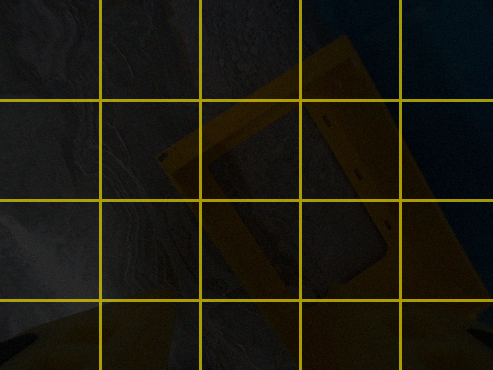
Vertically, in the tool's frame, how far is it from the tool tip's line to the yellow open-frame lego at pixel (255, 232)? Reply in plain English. In the end effector frame, the vertical misalignment between the approach axis and the yellow open-frame lego at pixel (255, 232) is 0.5 cm up.
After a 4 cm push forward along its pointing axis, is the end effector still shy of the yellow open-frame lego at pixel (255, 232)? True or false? False
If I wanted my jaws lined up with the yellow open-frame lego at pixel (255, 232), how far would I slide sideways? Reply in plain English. Compared with the fingertips, the yellow open-frame lego at pixel (255, 232) sits off to the side by 0.2 cm to the right.
